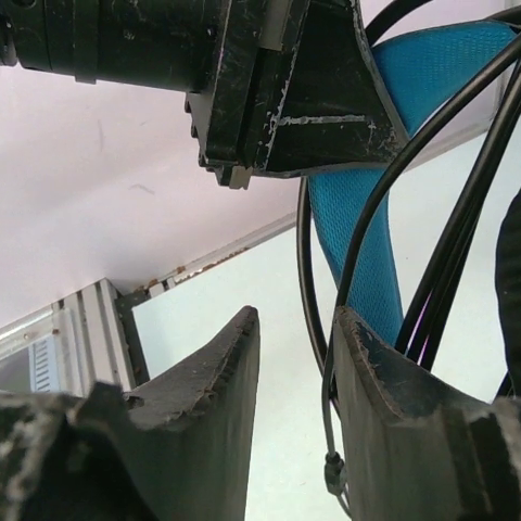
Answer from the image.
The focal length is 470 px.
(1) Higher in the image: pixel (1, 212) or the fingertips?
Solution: Pixel (1, 212).
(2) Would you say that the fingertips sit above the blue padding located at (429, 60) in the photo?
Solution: No.
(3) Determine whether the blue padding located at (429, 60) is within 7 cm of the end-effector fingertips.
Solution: No.
